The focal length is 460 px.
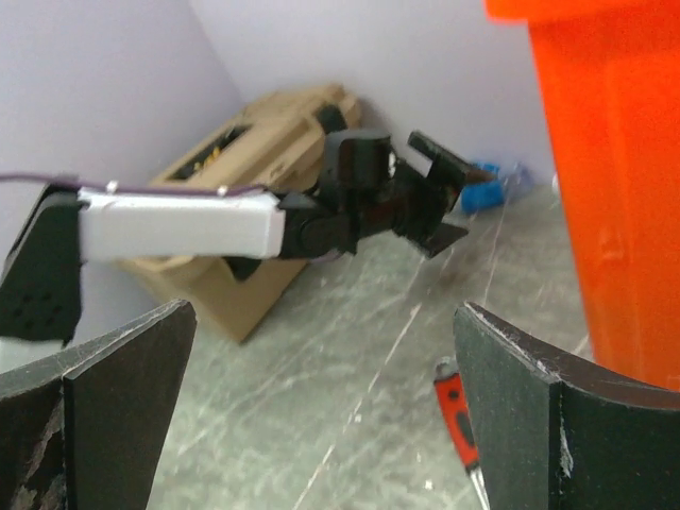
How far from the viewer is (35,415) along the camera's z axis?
0.072 metres

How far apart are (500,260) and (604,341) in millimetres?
232

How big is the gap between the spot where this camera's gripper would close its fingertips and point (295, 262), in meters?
0.602

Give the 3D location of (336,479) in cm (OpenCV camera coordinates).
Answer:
(-0.4, 23.4, 47.9)

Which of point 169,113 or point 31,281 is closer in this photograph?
point 31,281

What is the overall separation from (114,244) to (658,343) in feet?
1.475

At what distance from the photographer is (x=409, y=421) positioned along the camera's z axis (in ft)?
1.628

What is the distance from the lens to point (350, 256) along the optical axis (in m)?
0.759

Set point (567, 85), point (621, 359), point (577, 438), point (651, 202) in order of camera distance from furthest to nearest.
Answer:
point (621, 359) > point (651, 202) > point (567, 85) > point (577, 438)

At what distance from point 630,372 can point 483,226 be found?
319mm

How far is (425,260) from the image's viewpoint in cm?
68.0

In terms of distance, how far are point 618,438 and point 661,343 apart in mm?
370

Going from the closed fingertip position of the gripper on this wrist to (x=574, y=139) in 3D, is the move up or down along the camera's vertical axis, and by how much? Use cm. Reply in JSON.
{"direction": "up", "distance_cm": 8.8}

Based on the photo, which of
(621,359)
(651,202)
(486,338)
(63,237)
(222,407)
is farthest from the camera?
(222,407)

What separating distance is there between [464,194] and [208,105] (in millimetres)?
559

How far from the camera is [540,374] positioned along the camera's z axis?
85 mm

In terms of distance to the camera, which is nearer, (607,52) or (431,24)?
(607,52)

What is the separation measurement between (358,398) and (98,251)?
0.326 m

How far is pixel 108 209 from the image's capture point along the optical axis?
37.5 centimetres

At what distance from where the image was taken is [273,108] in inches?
30.93

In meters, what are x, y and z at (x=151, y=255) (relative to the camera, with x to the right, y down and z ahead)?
(-0.168, 0.000, 0.409)

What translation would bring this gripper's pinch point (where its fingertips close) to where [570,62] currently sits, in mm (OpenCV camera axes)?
(128, -121, 94)

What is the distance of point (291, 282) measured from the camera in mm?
764

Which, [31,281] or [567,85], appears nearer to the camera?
[567,85]

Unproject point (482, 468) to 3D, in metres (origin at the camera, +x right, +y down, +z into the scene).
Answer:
(0.037, 0.056, 0.120)

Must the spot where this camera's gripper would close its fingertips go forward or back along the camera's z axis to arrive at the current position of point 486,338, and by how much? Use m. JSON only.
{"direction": "back", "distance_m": 0.034}

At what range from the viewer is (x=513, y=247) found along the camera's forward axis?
2.069 feet
